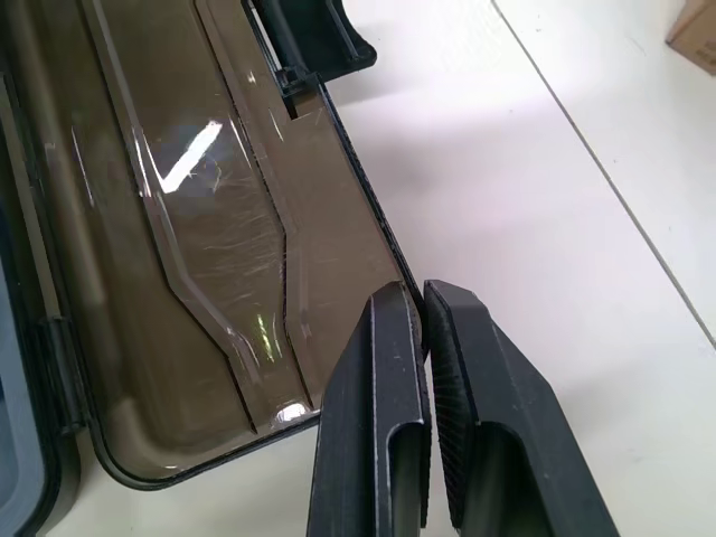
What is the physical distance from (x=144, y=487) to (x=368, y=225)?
0.083 metres

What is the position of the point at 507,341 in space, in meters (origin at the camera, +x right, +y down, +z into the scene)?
(0.026, 0.012, 0.073)

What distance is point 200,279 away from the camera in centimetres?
11.6

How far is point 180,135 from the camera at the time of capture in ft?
0.410

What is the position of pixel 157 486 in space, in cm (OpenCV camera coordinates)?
(-4.5, 5.1, 10.2)

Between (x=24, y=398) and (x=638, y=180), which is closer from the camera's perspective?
(x=24, y=398)

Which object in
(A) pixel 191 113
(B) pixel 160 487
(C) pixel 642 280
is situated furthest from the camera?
(C) pixel 642 280

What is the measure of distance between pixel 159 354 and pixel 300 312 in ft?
0.123

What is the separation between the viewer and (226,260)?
0.117 m

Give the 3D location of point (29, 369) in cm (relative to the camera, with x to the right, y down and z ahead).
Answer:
(-7.9, 2.5, 10.7)

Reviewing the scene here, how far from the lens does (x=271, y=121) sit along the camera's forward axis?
12.5 cm

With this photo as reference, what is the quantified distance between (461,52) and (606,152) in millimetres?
85

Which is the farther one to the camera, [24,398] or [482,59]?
[482,59]

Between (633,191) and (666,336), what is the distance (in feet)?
0.227

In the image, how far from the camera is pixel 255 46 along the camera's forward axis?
0.130 metres

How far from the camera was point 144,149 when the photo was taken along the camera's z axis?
124 millimetres

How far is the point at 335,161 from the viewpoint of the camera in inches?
4.84

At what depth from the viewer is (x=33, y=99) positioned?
0.409 ft

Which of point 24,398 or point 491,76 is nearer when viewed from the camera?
point 24,398

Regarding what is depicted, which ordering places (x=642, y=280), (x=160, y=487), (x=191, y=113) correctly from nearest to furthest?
(x=160, y=487) → (x=191, y=113) → (x=642, y=280)

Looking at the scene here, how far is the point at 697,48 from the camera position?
0.729ft

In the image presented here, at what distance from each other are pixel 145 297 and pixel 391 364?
0.253 feet

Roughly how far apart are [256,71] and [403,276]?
0.074m
